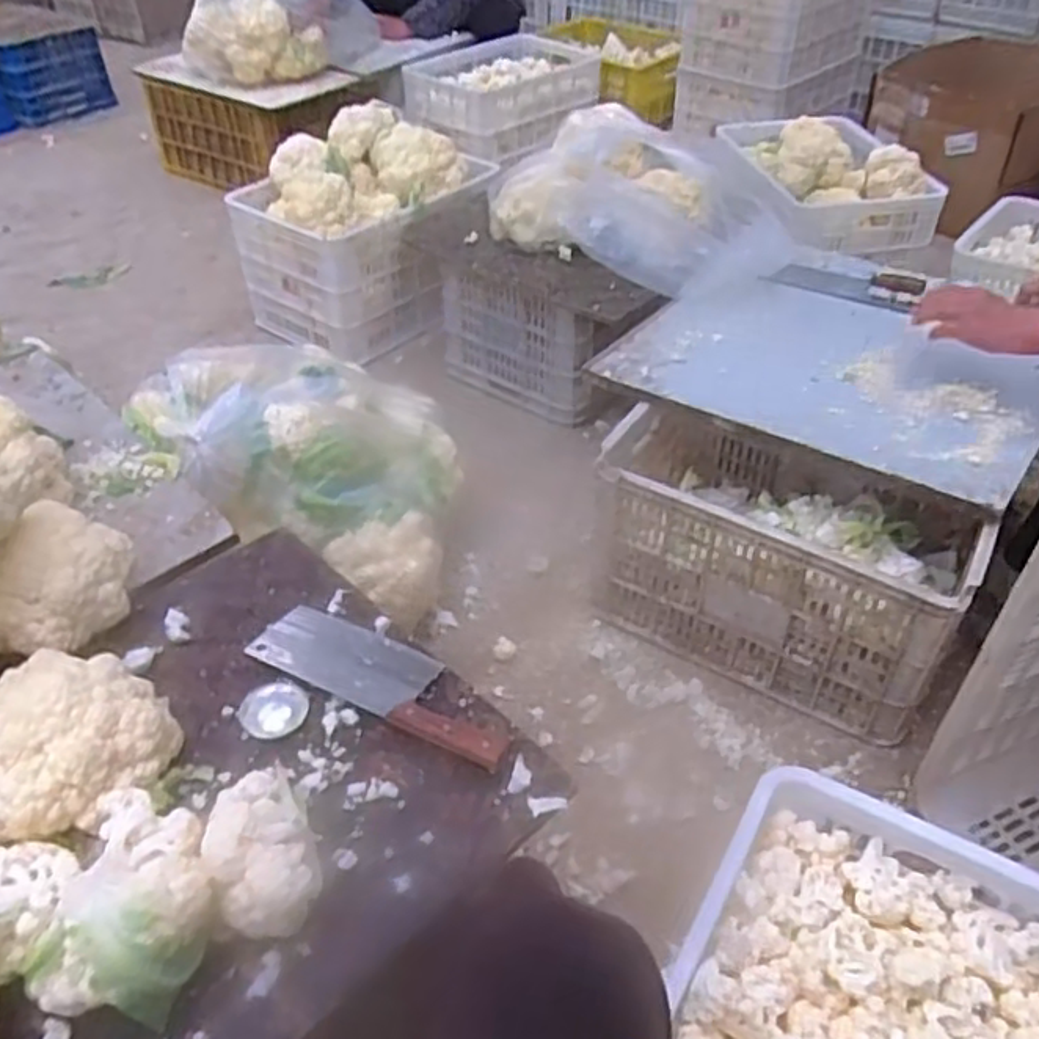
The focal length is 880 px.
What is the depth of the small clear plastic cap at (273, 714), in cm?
86.7
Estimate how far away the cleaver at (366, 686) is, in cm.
88.9
